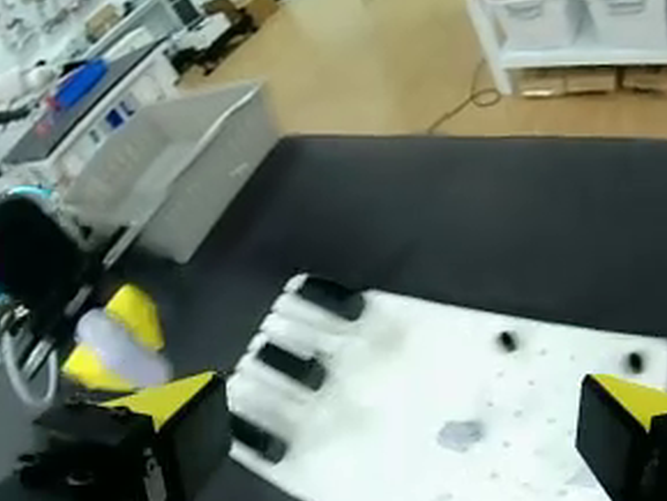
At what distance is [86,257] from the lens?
0.315 m

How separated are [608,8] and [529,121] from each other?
0.492m

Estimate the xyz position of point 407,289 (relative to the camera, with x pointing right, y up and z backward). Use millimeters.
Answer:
(54, -29, -361)

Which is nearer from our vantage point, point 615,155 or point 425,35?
point 615,155

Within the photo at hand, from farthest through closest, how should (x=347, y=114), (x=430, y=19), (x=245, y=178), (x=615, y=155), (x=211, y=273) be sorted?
(x=430, y=19), (x=347, y=114), (x=245, y=178), (x=211, y=273), (x=615, y=155)

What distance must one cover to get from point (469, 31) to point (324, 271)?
2125 mm

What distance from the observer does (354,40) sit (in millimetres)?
2668

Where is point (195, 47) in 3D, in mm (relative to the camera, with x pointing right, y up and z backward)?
(-1153, 1569, -3548)

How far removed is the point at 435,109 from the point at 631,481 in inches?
75.67

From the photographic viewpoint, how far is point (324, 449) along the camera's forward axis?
301mm

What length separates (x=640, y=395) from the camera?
0.268ft

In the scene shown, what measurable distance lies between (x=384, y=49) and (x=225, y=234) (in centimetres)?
218.2

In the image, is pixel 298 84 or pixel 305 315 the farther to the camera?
pixel 298 84

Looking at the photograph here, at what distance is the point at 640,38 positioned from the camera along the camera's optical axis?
121.8 centimetres

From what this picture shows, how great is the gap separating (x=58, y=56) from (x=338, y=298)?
14.533 feet

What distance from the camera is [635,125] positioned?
50.81 inches

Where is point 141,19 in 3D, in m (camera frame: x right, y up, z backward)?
(-1.756, 1.939, -3.704)

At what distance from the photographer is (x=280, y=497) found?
0.981ft

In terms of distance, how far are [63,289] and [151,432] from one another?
277 mm

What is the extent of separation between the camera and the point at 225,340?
428mm

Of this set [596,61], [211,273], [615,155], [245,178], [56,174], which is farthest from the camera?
[56,174]

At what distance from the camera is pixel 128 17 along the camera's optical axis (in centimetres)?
363.7
